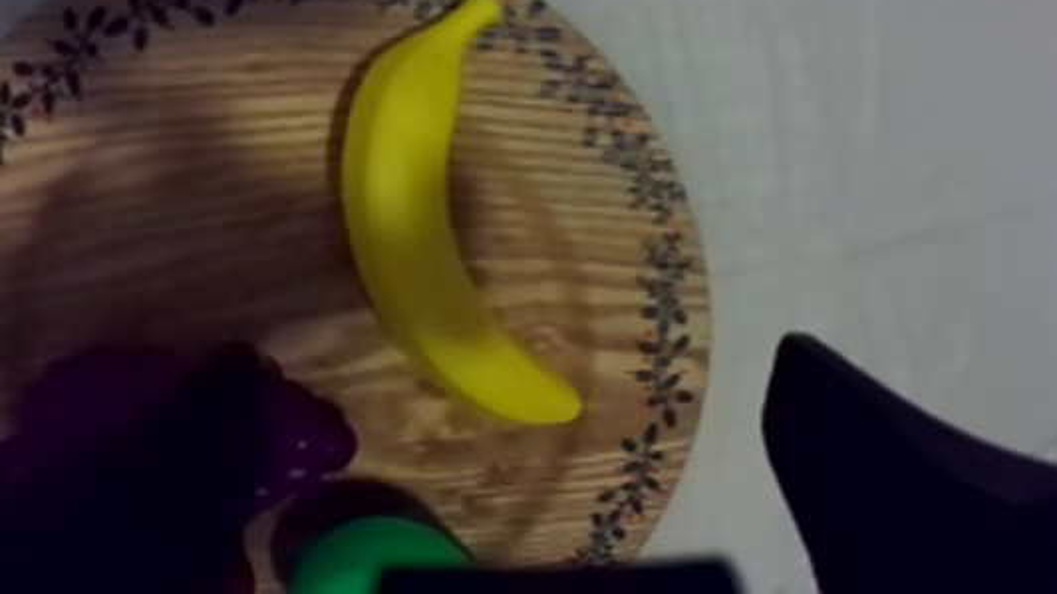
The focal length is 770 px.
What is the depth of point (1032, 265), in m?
0.393
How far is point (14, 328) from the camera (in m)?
0.240
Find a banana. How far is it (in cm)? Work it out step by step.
Location: (436, 316)
Opposite edges: (407, 37), (483, 409)
Span in the image = √((483 − 407)² + (409 − 37)²) = 380 px
Physical span ≈ 13.2 cm
Distance from the camera = focal length × physical span / span in the image = 770 × 13.2 / 380 = 26.7 cm
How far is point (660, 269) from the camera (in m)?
0.311
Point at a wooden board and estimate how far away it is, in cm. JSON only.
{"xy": [122, 219], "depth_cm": 25.1}
